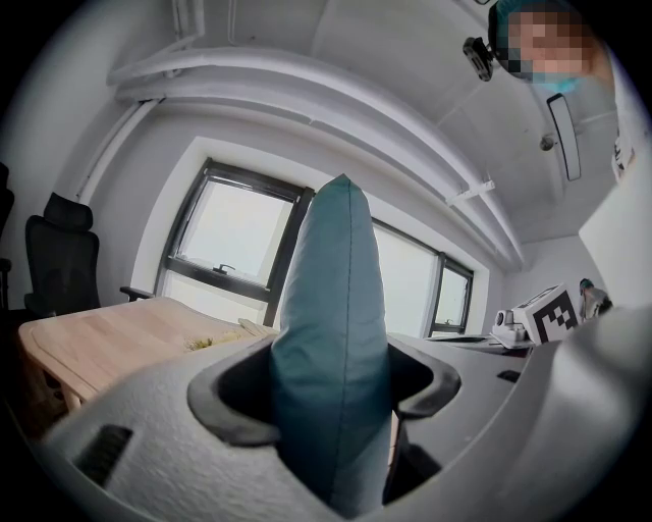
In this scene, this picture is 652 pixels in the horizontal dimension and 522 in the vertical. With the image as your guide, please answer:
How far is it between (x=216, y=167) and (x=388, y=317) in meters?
2.092

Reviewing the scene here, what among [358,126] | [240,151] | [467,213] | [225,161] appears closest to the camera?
[358,126]

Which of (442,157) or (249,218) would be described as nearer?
(442,157)

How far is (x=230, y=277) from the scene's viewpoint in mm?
1016

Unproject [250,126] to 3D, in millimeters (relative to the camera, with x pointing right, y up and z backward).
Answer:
(-553, 955, -838)

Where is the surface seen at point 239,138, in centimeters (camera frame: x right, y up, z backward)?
(-59.8, 83.4, -81.3)

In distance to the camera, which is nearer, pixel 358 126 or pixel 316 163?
pixel 358 126

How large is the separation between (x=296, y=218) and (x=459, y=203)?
4.611 feet

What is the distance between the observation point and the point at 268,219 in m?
1.180

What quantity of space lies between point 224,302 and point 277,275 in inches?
18.41

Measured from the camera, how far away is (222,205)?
1077 mm

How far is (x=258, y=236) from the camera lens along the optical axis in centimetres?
114.8

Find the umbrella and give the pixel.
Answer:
[331,337]

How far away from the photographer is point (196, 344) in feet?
1.155

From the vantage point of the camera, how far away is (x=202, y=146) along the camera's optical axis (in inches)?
32.49

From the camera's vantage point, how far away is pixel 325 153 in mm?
988

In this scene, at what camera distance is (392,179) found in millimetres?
1146

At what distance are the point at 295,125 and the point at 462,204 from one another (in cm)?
147.9
